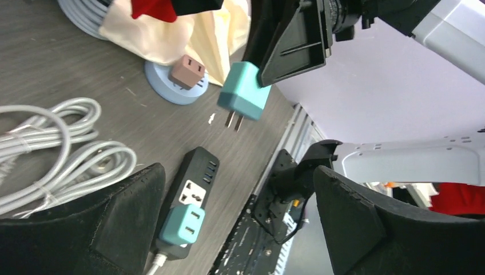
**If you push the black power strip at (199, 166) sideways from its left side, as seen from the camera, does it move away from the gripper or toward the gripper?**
Toward the gripper.

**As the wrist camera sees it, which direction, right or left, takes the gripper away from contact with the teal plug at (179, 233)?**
Right.

